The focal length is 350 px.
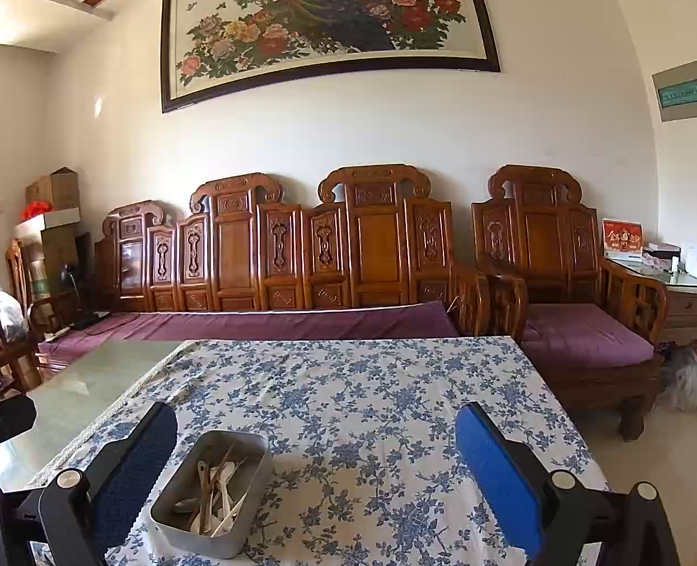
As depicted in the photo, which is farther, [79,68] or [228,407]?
[79,68]

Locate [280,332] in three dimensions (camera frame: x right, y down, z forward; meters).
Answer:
(-0.269, 0.195, 1.348)

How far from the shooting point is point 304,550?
13.07 inches

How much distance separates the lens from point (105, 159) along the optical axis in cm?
172.4

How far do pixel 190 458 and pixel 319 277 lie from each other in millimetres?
1220

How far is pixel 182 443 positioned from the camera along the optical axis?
53.4cm

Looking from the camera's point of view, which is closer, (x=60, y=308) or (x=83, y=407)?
(x=83, y=407)

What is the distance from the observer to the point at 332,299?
161.3 centimetres

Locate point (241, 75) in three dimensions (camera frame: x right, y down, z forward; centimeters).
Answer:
(-53.5, -111.3, 152.8)

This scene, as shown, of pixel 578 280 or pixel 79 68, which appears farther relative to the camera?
pixel 79 68

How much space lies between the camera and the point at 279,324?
56.03 inches

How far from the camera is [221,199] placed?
167.3 cm

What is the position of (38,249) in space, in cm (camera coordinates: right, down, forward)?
(-185.9, -25.4, 145.6)

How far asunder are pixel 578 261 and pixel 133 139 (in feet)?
8.384

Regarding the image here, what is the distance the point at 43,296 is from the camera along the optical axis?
4.814 feet

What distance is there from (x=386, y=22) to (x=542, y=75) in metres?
0.840

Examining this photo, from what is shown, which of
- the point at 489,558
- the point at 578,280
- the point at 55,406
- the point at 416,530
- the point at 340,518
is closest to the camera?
the point at 489,558

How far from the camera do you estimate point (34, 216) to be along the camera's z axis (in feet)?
4.734

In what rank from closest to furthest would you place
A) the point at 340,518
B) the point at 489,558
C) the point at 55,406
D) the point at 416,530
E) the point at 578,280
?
1. the point at 489,558
2. the point at 416,530
3. the point at 340,518
4. the point at 55,406
5. the point at 578,280

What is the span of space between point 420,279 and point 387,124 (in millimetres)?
762

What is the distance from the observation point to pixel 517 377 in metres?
0.705

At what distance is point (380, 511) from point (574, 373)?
2.856 feet

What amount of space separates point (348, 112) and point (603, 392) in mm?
1607
